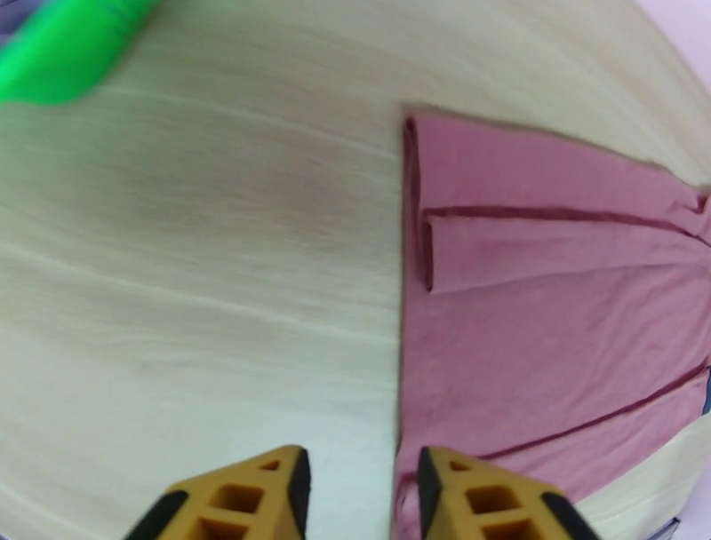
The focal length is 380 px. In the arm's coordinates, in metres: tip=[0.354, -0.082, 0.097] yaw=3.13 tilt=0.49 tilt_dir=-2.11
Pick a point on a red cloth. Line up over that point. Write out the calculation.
Red cloth: pixel (556, 327)
Spot straight below the gripper: (315, 366)
Gap right in the picture ≈ 0.152 m
Gap up in the picture ≈ 0.009 m
Picture right, in the arm's axes = (cos(yaw), sin(yaw)) = (cos(3.13), sin(3.13)) = (-1.000, 0.012)
Picture up, in the arm's axes = (-sin(yaw), cos(yaw)) = (-0.012, -1.000)
Move = gap right · picture right + gap up · picture up = 0.152 · (-1.000, 0.012) + 0.009 · (-0.012, -1.000) = (-0.152, -0.007) m
Goal = tip + move = (0.354, -0.082) + (-0.152, -0.007) = (0.202, -0.089) m
Length of the move = √((-0.152)² + (-0.007)²) = 0.152 m
Lined up before moving (within 0.02 m)? 0.152 ≥ 0.02, so no
